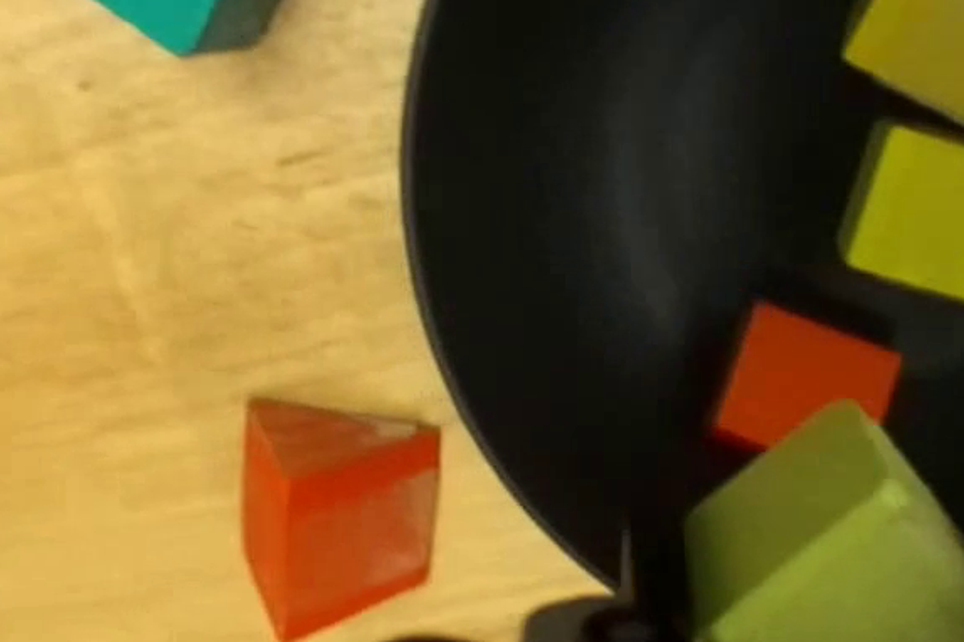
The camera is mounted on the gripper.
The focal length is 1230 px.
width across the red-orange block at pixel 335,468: 1.7 in
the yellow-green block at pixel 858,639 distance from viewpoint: 5.8 in
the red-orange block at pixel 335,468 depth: 10.2 in
